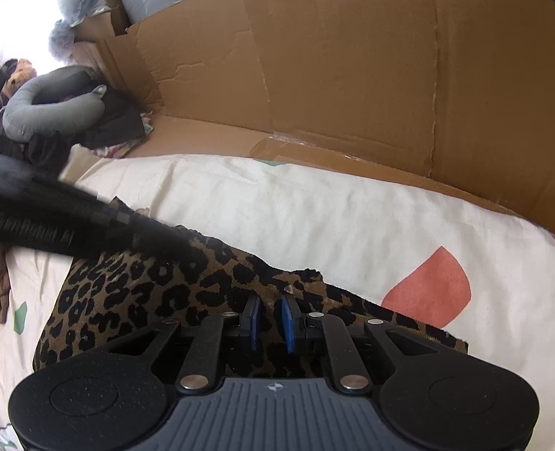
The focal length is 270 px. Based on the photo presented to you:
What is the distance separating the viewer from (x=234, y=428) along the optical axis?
0.041 meters

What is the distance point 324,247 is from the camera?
0.670 feet

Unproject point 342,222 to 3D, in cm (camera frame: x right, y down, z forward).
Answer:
(5.2, -0.3, 21.5)

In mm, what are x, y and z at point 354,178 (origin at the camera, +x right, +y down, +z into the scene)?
(70, -44, 242)

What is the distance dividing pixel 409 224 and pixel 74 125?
0.560 meters

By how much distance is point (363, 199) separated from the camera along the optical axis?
0.225 metres

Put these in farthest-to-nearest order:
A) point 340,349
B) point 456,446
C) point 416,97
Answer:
point 416,97 → point 340,349 → point 456,446

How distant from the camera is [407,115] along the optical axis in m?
0.205

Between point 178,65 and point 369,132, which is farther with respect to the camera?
point 178,65

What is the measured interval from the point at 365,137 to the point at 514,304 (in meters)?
0.204

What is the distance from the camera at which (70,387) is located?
4.2cm

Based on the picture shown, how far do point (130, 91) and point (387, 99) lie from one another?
526 millimetres

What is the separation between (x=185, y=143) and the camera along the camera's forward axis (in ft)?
1.284

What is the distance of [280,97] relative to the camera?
0.955 feet

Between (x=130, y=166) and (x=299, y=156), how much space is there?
0.241 meters

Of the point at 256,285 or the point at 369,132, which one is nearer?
the point at 256,285

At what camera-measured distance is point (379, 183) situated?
0.229m

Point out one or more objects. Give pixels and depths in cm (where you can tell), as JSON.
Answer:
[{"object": "garment", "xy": [140, 294]}, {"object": "white sheet", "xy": [316, 210], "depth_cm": 22.9}, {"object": "neck pillow", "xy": [49, 104]}]
